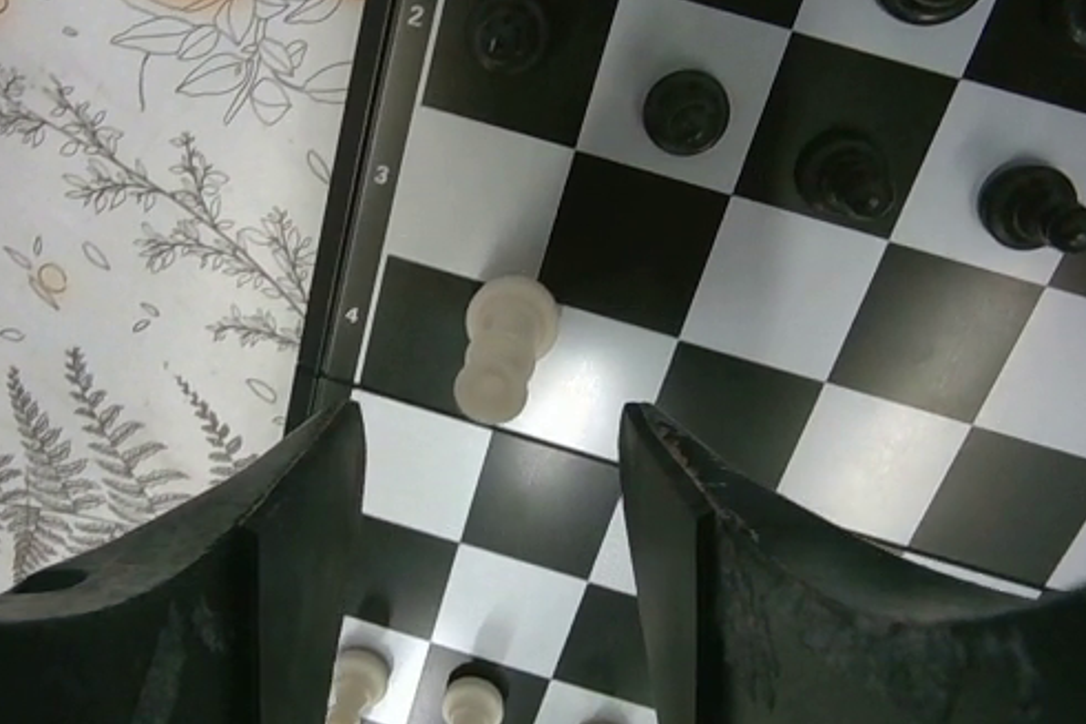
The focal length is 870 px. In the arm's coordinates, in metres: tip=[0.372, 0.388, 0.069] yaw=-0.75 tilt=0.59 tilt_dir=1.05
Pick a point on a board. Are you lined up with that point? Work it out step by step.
Board: pixel (930, 353)
Spot straight below the gripper: (485, 429)
Offset right in the image ≈ 0.084 m
Offset up in the image ≈ 0.003 m
Image right, in the arm's axes = (cos(yaw), sin(yaw)) = (cos(-0.75), sin(-0.75)) = (0.732, -0.682)
Image up, in the arm's axes = (-sin(yaw), cos(yaw)) = (0.682, 0.732)
Move = offset right × image right + offset up × image up = 0.084 × (0.732, -0.682) + 0.003 × (0.682, 0.732) = (0.064, -0.055) m
Goal = tip + move = (0.372, 0.388) + (0.064, -0.055) = (0.436, 0.333) m
Distance to move = √(0.064² + (-0.055)²) = 0.084 m
Lined up (within 0.02 m)? 0.084 ≥ 0.02, so no
